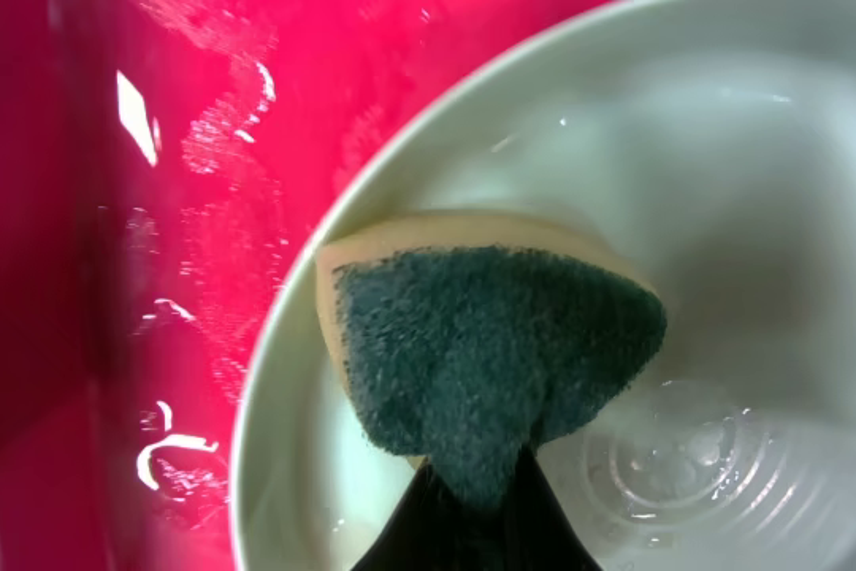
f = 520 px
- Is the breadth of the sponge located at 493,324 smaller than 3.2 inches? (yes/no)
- Yes.
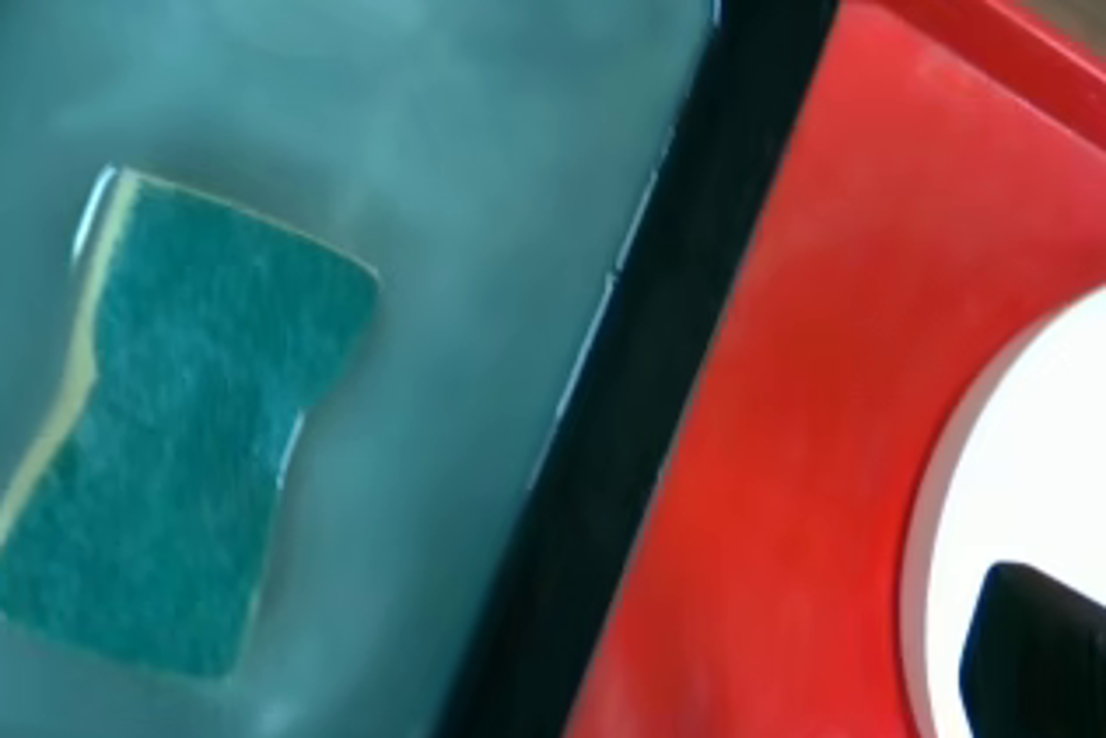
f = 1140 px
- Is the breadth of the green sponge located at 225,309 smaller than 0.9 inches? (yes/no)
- No.
